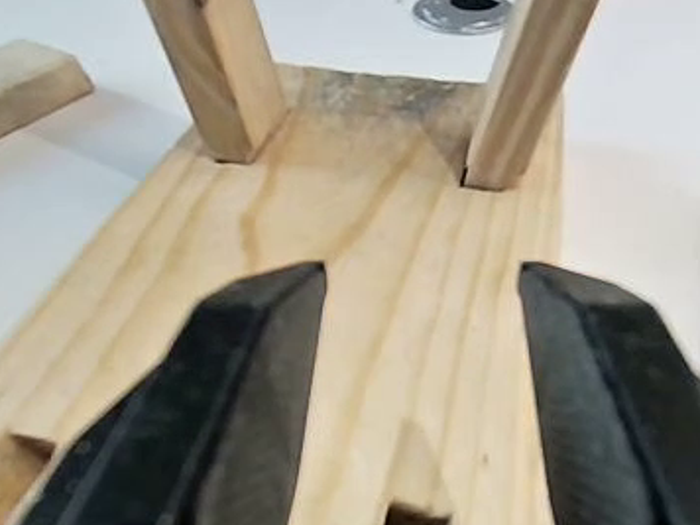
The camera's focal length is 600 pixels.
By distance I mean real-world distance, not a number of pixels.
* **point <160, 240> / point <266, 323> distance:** 4.5 in
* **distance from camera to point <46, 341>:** 6.1 in
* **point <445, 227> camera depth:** 6.9 in
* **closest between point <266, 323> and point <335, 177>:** Point <266, 323>
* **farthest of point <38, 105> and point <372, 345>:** Point <38, 105>
